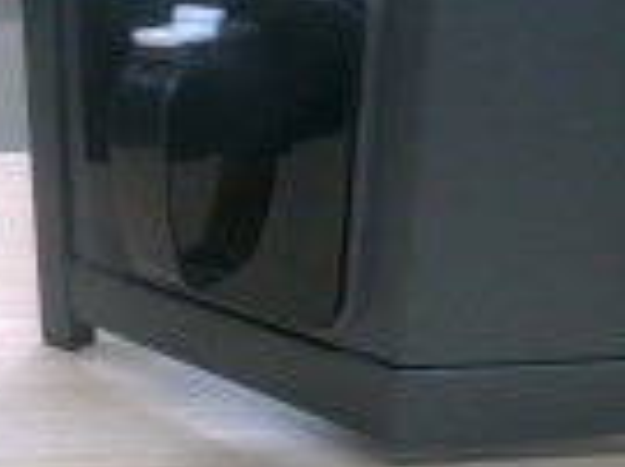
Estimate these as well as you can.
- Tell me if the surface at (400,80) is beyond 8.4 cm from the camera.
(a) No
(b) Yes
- (b)
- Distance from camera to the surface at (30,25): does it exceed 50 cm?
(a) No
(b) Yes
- (a)
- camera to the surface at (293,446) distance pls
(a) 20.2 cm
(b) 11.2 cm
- (a)
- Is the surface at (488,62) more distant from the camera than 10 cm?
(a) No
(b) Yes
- (b)
